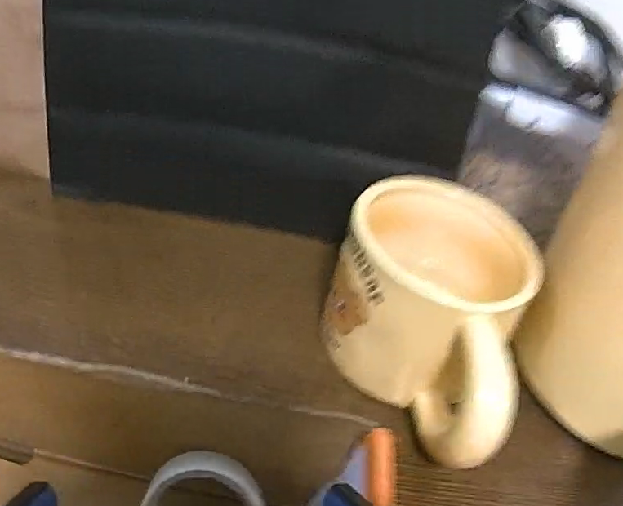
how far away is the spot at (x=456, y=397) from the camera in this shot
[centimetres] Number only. 24.9
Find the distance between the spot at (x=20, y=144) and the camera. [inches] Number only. 15.1
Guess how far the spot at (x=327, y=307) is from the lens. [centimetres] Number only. 31.9
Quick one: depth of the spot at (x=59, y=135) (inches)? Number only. 14.2
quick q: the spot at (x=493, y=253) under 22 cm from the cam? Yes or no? no
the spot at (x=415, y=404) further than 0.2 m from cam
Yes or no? yes
